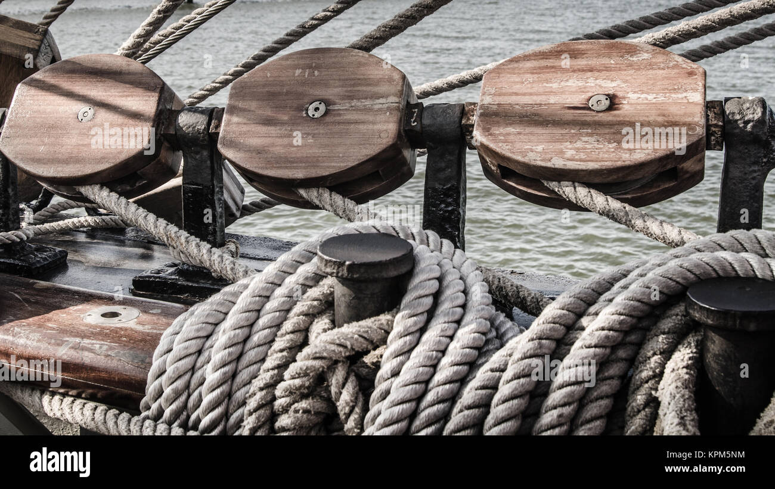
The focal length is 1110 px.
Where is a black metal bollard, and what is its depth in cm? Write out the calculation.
Pixel: (365, 273)
Opposite edges: (334, 315), (394, 236)
Span in pixels = sqrt((394 - 334)^2 + (315 - 236)^2) = 99 px
True span: about 8.5 cm
Distance from the camera = focal length * true span / span in pixels = 1110 * 8.5 / 99 = 95.3 cm
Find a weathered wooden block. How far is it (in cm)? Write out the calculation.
Pixel: (596, 137)
Opposite edges: (475, 121), (703, 121)
Span in pixels = 703 - 475 = 228 px
True span: about 23.7 cm
Distance from the camera = focal length * true span / span in pixels = 1110 * 23.7 / 228 = 115.4 cm
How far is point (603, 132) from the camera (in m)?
1.138
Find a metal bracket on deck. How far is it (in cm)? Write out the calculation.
Pixel: (195, 207)
Opposite edges: (181, 302), (212, 108)
Span in pixels = sqrt((212 - 181)^2 + (302 - 108)^2) = 196 px
True span: about 23.7 cm
Distance from the camera = focal length * true span / span in pixels = 1110 * 23.7 / 196 = 134.2 cm
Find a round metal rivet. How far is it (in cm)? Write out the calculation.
Pixel: (111, 315)
Opposite edges: (83, 317), (139, 312)
Span in pixels = sqrt((139 - 83)^2 + (317 - 312)^2) = 56 px
True span: about 6.0 cm
Distance from the camera = focal length * true span / span in pixels = 1110 * 6.0 / 56 = 118.9 cm
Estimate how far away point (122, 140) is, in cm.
131.5
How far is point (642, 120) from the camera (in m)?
1.128
